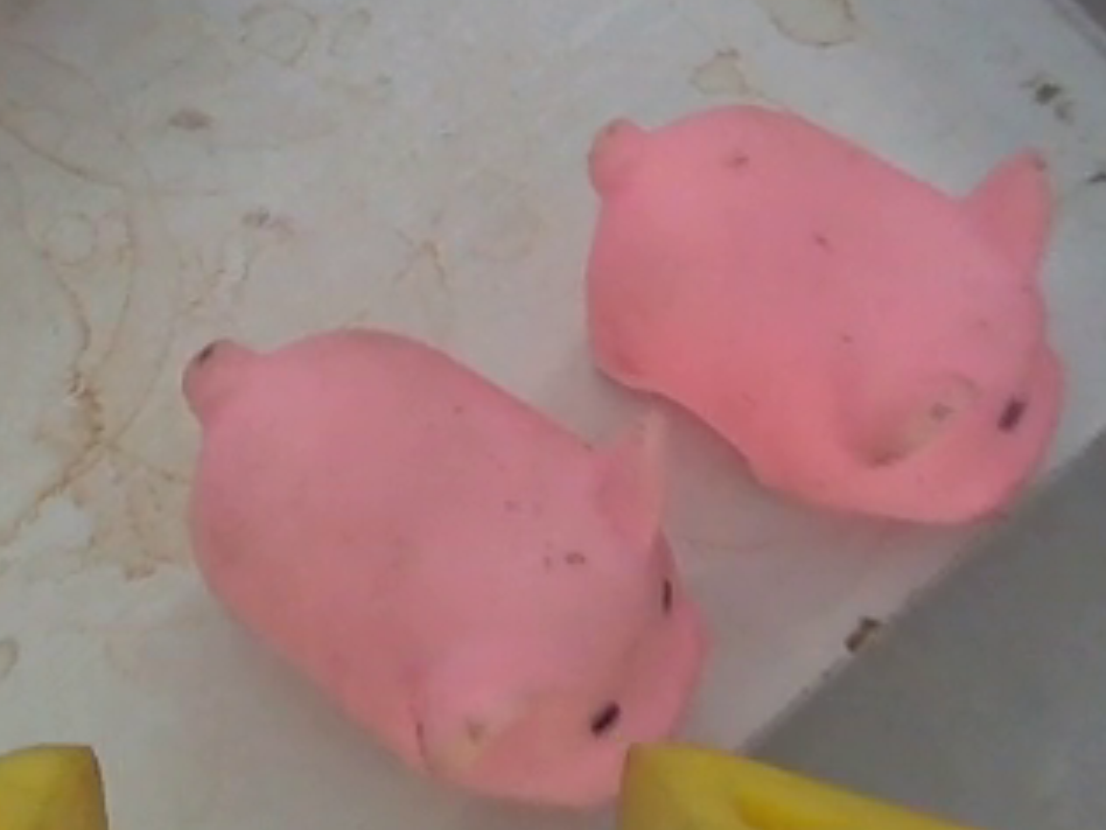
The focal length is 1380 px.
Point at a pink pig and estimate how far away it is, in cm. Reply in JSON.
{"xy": [460, 565], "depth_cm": 10.6}
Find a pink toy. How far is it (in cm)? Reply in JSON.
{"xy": [848, 313], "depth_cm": 11.6}
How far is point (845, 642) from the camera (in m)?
0.131
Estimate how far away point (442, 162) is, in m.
0.147
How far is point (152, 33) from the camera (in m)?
0.151
